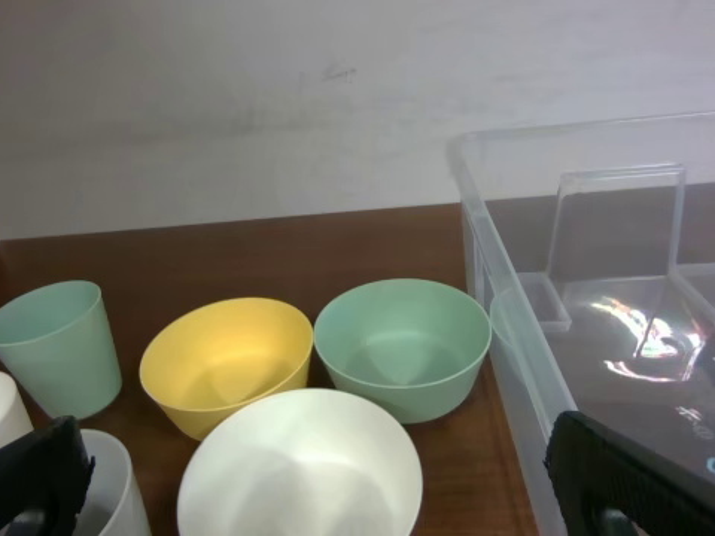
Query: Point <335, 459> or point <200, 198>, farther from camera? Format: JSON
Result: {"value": "point <200, 198>"}
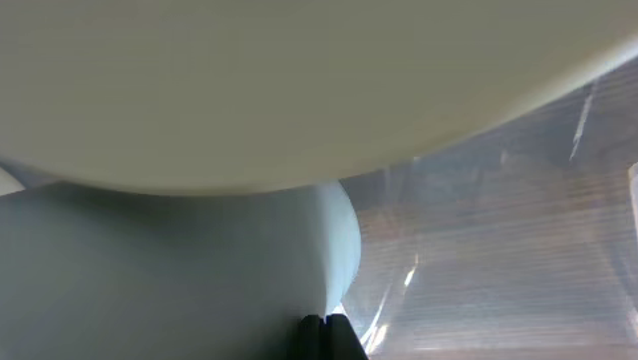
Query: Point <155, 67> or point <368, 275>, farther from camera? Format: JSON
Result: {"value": "point <368, 275>"}
